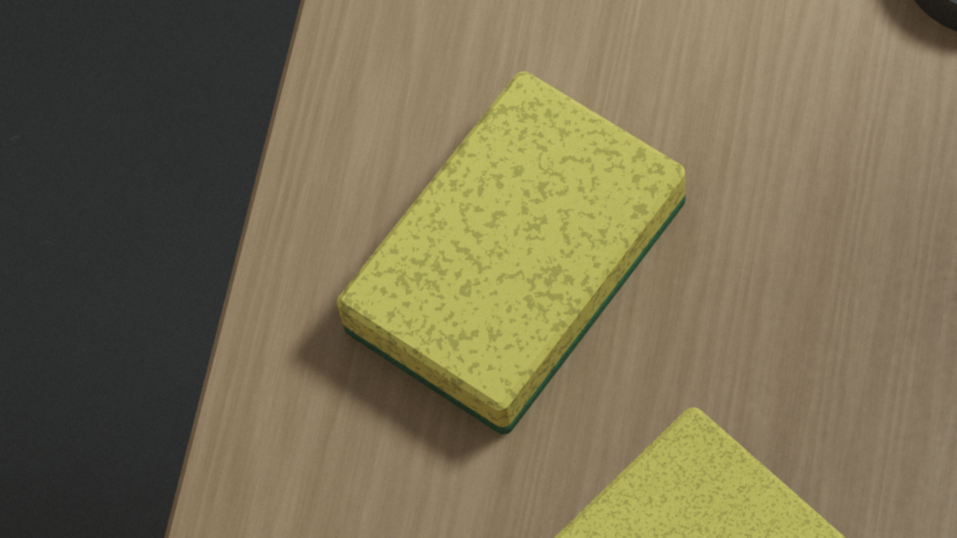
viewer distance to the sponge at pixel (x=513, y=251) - 102 centimeters
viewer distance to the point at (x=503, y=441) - 102 centimeters
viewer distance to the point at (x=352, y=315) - 101 centimeters
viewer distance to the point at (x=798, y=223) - 104 centimeters
